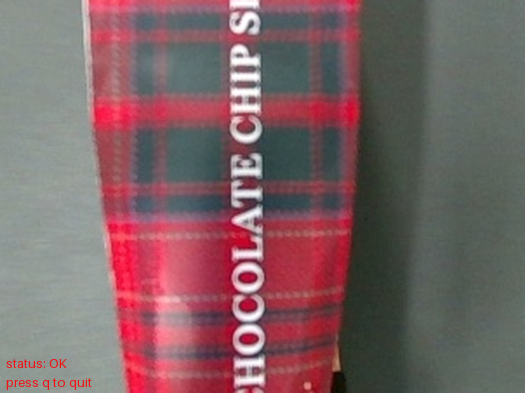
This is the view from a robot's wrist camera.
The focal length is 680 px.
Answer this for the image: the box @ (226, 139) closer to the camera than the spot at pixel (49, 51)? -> yes
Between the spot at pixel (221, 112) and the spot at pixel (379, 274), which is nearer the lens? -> the spot at pixel (221, 112)
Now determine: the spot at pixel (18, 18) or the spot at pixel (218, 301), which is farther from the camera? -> the spot at pixel (18, 18)
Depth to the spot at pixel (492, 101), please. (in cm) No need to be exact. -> 20cm
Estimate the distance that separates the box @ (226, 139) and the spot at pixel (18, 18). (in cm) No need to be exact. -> 13cm
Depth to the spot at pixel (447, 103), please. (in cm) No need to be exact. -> 20cm
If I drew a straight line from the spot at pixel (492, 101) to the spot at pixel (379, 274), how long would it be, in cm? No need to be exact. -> 6cm
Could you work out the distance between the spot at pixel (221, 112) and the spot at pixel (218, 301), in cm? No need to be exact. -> 3cm
